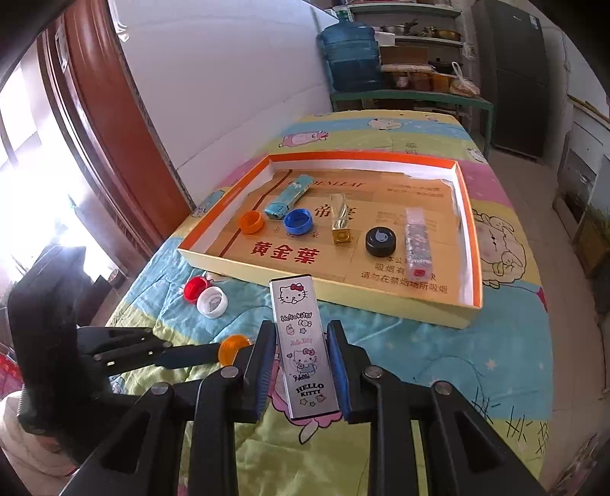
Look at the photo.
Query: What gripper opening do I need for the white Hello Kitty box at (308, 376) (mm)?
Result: 22 millimetres
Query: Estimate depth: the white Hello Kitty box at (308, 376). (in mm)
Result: 102 millimetres
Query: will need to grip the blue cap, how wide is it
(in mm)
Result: 31 millimetres
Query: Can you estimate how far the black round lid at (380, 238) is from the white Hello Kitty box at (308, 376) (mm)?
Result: 146 millimetres
